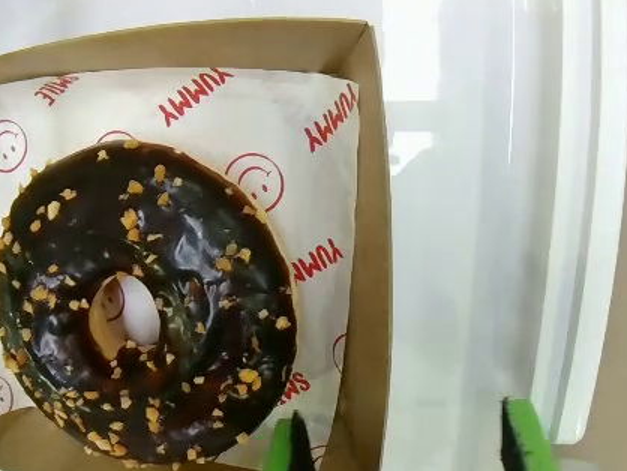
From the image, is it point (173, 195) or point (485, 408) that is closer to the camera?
point (173, 195)

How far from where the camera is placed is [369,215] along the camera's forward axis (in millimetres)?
146

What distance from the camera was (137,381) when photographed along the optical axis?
0.138 metres

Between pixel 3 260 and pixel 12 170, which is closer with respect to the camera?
pixel 3 260

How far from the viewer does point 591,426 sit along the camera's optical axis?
0.554ft

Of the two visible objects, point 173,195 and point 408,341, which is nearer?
point 173,195

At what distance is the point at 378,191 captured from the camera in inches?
5.53

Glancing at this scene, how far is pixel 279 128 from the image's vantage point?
0.501 ft

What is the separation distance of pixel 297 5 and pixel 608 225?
4.06 inches

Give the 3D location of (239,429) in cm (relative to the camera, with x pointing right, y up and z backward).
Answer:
(-2.1, -5.2, -14.0)

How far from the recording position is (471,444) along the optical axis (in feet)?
0.548

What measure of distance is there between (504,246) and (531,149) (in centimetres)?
3.0

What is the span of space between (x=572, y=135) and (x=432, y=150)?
0.128 feet

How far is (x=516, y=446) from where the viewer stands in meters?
0.114

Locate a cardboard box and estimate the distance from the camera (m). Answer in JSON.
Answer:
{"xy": [366, 212], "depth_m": 0.148}

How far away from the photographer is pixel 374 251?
14.5cm

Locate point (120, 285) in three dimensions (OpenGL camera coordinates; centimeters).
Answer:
(-5.9, -1.4, -15.9)

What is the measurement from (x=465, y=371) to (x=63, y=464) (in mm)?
138
